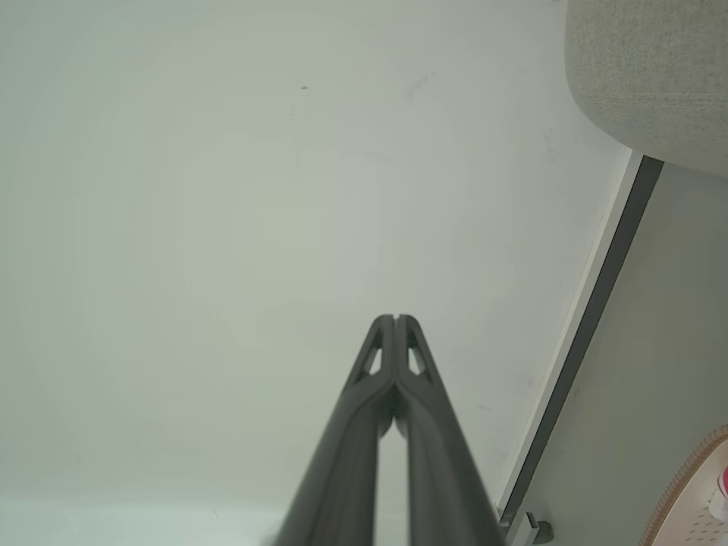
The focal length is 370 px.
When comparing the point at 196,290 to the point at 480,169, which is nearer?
the point at 480,169

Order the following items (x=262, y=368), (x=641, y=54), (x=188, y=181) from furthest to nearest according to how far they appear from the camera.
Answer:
1. (x=262, y=368)
2. (x=188, y=181)
3. (x=641, y=54)

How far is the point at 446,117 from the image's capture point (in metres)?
0.527

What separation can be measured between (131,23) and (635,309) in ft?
2.831

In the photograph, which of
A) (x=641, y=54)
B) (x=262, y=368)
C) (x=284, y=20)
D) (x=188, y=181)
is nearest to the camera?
(x=641, y=54)

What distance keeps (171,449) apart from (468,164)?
2.796ft

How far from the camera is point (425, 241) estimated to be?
61.0cm

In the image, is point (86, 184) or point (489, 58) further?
point (86, 184)

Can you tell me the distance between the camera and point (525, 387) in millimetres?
737

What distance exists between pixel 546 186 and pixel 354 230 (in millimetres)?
319

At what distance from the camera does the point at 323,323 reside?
686mm

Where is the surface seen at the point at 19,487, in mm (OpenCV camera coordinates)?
(-834, 517, 899)

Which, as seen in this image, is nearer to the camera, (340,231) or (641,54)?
(641,54)

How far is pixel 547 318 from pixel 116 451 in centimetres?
96.1

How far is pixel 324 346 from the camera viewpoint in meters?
0.706

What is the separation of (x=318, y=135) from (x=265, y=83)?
0.098m

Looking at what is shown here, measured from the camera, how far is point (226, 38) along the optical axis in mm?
498

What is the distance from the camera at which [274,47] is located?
0.501 metres

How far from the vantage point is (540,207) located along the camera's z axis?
0.577 m

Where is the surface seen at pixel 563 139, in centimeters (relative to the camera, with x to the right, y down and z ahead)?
(30.4, -20.5, 53.1)

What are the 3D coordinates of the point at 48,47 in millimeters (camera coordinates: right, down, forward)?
(-422, -303, 500)

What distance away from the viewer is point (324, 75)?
0.513m

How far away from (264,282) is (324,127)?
280mm
